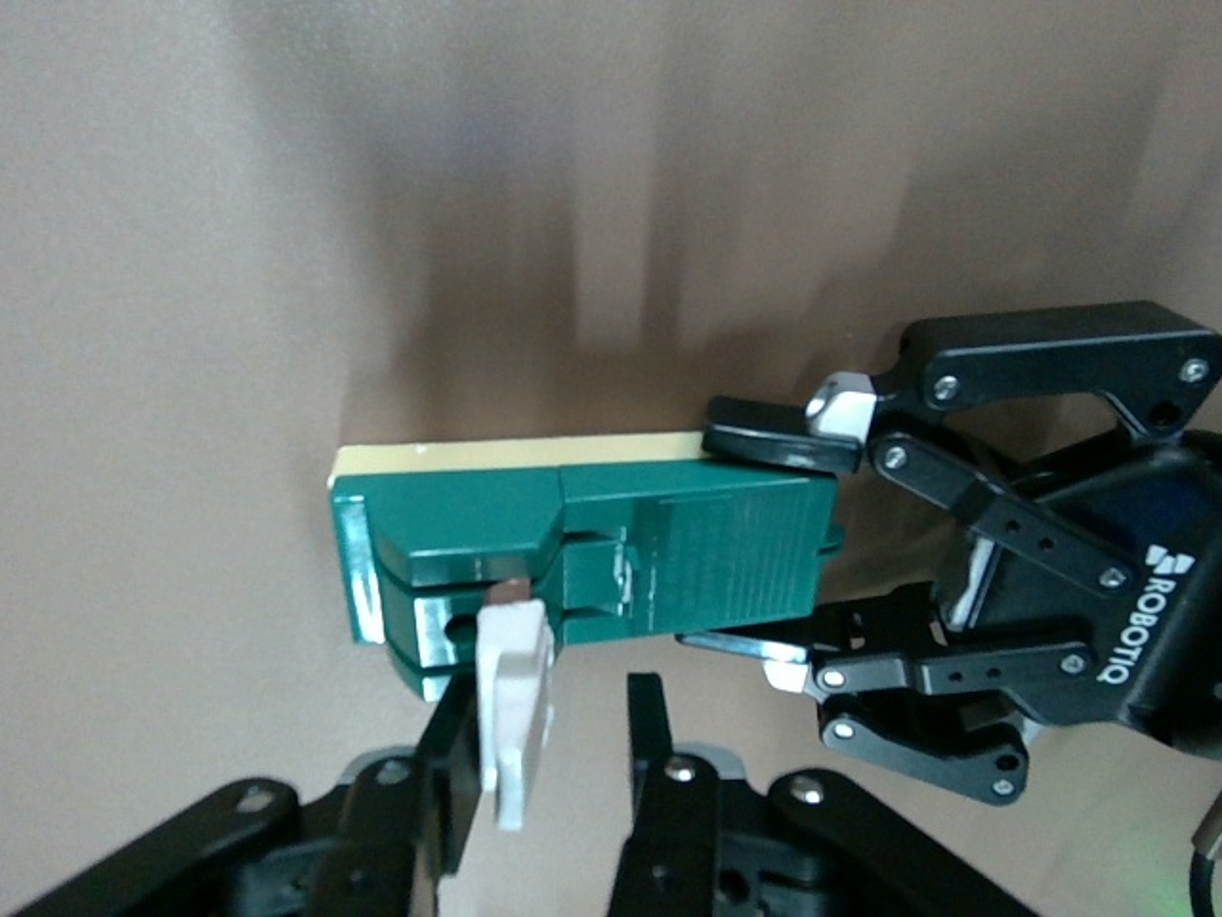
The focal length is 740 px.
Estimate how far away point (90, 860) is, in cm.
22.7
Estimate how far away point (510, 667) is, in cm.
14.6
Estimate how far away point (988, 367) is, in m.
0.154
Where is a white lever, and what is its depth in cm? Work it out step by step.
Position in the image: (512, 709)
Edge pixels: (515, 581), (515, 831)
Span in pixels = 831 - 581 = 250 px
Real span ≈ 4.9 cm
Distance from the camera = focal length * real span / span in pixels = 740 * 4.9 / 250 = 14.5 cm
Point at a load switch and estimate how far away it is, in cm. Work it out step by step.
Position in the image: (631, 547)
Edge pixels: (344, 575), (830, 555)
Span in pixels = sqrt((830 - 344)^2 + (575 - 555)^2) = 486 px
Real span ≈ 11.9 cm
Distance from the camera = focal length * real span / span in pixels = 740 * 11.9 / 486 = 18.1 cm
